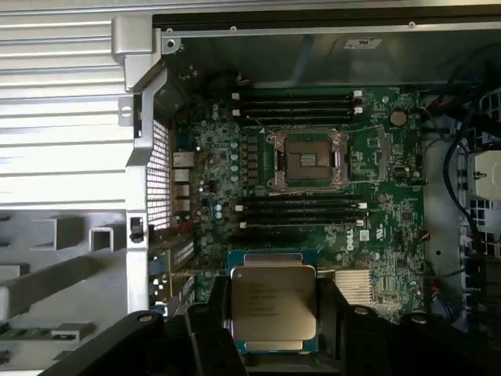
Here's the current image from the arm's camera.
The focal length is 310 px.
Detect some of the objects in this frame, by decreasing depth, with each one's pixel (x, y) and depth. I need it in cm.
silver CPU socket: [306, 159], 38.3 cm
green computer motherboard: [236, 159], 38.1 cm
silver heat sink: [355, 285], 37.2 cm
black cable: [455, 73], 34.5 cm
black cable: [461, 132], 33.7 cm

